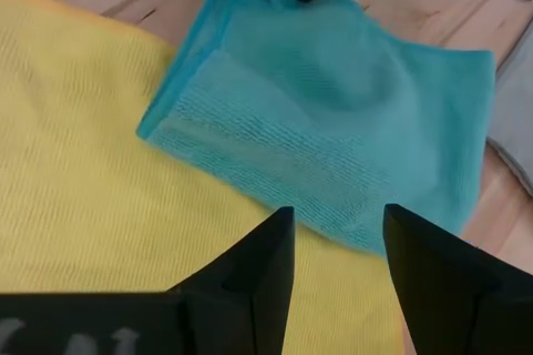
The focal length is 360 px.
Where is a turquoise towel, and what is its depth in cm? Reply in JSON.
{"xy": [329, 114], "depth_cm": 19.5}
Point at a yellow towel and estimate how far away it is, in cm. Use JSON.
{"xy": [83, 214], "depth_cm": 17.7}
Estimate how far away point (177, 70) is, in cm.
18.6
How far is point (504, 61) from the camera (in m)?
0.324
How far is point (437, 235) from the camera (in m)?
0.082
